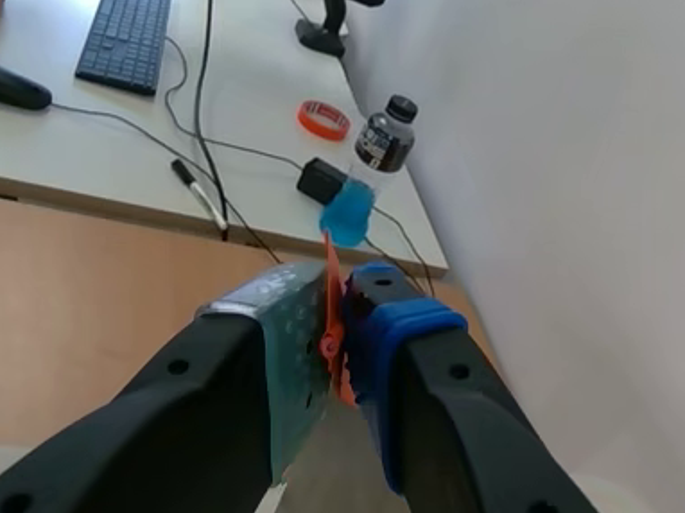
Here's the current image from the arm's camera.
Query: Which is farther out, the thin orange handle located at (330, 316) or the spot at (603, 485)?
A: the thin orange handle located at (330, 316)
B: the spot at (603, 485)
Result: B
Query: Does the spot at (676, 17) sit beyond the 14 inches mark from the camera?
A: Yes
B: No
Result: A
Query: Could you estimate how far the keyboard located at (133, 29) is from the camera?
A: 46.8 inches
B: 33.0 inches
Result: A
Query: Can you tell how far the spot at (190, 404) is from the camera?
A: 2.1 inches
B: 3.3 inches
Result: B
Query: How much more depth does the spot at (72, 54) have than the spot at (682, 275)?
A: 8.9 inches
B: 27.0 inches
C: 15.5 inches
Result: C
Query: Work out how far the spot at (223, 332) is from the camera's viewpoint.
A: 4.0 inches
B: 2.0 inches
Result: A
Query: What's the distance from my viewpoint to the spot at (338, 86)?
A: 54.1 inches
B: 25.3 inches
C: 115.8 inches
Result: A
